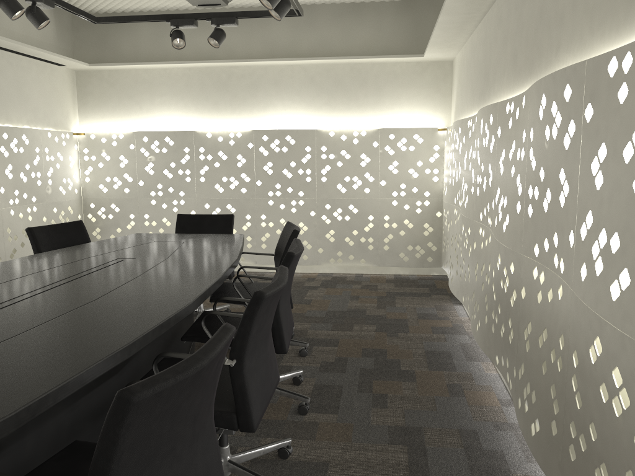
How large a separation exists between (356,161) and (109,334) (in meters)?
3.87

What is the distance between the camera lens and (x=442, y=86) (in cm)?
511

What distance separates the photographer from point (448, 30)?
12.6 ft

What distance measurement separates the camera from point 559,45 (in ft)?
6.48

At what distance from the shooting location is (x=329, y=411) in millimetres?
2509

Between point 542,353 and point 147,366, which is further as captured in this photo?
point 147,366

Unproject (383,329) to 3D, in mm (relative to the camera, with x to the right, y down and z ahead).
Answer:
(444, 614, 3694)

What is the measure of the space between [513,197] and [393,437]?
1.12m

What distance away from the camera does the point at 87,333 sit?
1564 millimetres

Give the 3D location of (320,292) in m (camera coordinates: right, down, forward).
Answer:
(0.02, 0.47, 4.73)

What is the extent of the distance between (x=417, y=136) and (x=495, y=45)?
2.08 m

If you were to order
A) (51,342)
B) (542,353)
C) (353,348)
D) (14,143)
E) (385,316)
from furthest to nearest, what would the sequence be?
(14,143) → (385,316) → (353,348) → (542,353) → (51,342)

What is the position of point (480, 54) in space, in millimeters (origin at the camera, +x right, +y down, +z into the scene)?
(1073, -1212, 3624)

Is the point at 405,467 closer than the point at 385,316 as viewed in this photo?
Yes

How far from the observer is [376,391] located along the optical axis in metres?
2.72

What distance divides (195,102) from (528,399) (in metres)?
4.37

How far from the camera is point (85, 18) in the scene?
3.66 metres

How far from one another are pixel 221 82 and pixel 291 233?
9.47ft

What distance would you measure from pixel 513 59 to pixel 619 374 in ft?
5.76

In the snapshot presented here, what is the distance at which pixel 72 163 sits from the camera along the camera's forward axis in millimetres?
5487

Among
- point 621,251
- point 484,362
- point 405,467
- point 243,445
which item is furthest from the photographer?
point 484,362

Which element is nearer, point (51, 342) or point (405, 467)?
point (51, 342)

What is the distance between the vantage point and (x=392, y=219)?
5.21 meters
